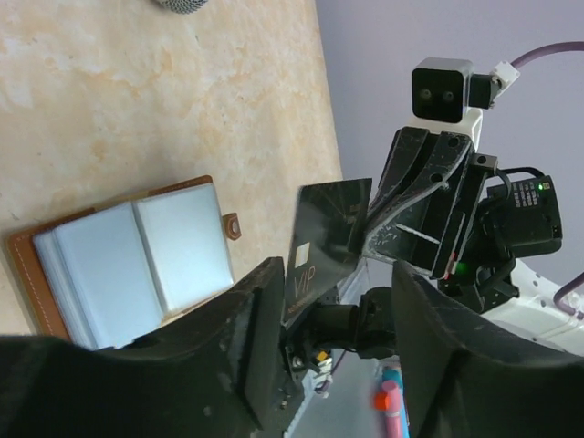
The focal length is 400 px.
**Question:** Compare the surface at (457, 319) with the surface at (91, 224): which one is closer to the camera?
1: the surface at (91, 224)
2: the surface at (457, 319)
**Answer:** 2

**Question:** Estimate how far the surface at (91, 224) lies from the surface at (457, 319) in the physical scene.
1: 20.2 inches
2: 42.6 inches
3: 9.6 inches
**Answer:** 3

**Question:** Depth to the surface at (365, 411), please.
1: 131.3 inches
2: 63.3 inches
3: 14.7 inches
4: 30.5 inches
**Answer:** 4

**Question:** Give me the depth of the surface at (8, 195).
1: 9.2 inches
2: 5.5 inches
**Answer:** 1

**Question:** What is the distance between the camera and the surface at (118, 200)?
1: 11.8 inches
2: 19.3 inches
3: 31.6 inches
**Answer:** 1

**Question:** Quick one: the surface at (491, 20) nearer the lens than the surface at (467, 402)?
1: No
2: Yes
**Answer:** 1

